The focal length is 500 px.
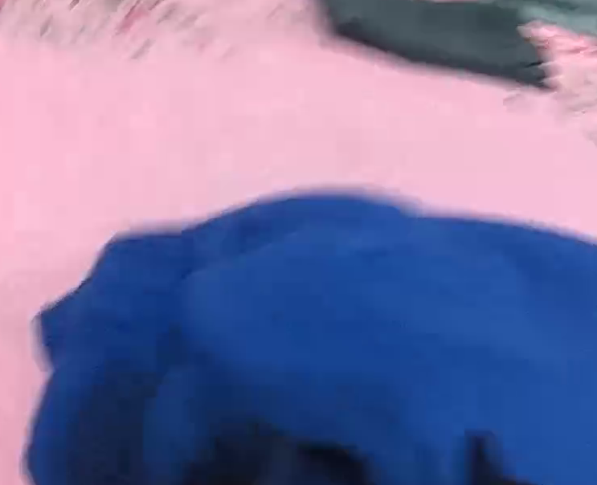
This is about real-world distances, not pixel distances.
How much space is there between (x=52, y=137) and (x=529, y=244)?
0.938ft

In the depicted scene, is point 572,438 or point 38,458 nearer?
point 38,458

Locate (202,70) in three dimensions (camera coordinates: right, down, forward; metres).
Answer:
(-0.076, -0.134, 0.362)

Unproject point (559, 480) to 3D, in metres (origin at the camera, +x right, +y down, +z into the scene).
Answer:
(0.098, 0.089, 0.153)

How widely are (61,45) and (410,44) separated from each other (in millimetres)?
307

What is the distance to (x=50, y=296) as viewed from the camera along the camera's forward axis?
0.20 metres

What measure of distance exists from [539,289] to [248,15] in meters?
0.37

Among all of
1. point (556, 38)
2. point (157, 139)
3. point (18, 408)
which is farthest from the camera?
point (556, 38)

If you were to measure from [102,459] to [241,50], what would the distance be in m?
0.34

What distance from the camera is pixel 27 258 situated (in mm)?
215

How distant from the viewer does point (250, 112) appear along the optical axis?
33.0 centimetres

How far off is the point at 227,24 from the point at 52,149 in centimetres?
22.1

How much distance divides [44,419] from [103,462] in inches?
0.95

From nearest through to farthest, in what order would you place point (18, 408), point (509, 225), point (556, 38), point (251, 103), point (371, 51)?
point (18, 408) < point (509, 225) < point (251, 103) < point (371, 51) < point (556, 38)

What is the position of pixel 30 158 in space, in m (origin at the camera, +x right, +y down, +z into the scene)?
(-0.164, -0.056, 0.268)

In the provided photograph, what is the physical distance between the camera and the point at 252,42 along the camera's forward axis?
40.4 cm

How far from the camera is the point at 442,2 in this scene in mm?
500

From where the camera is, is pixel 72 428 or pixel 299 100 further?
pixel 299 100

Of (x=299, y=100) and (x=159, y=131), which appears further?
(x=299, y=100)

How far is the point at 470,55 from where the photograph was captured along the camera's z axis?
44.1 cm

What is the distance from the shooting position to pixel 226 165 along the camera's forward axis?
287mm

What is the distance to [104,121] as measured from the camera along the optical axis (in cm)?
30.1

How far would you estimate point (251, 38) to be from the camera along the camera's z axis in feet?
1.35
